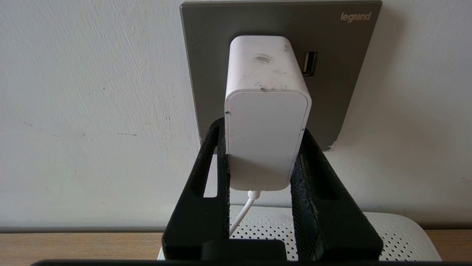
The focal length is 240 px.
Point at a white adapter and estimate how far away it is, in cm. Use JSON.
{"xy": [267, 129], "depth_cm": 9.3}
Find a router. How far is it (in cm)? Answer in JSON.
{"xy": [398, 236], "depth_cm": 19.5}
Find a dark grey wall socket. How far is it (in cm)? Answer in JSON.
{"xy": [331, 92], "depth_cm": 13.8}
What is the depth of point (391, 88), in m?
0.149
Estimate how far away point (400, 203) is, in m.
0.227
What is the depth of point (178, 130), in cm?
17.1
